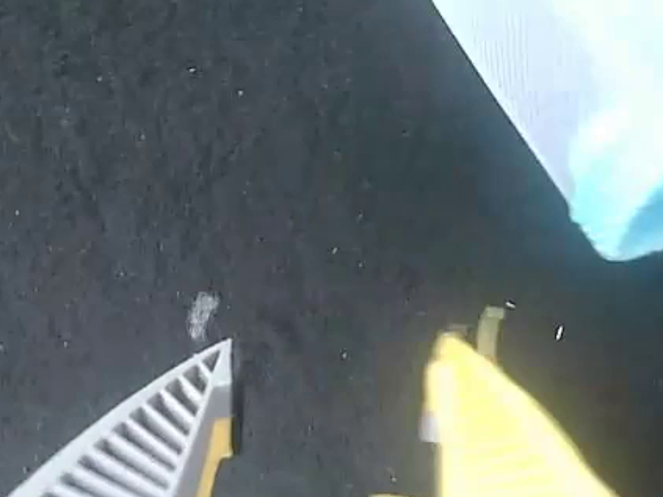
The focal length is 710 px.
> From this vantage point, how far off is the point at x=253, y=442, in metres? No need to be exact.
About 0.23 metres
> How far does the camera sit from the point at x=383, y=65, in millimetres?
About 238 millimetres
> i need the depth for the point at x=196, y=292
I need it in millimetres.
About 241 millimetres
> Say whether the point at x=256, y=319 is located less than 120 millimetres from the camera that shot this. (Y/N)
N
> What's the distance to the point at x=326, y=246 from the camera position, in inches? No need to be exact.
About 9 inches
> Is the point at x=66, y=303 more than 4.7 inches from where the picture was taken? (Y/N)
Y
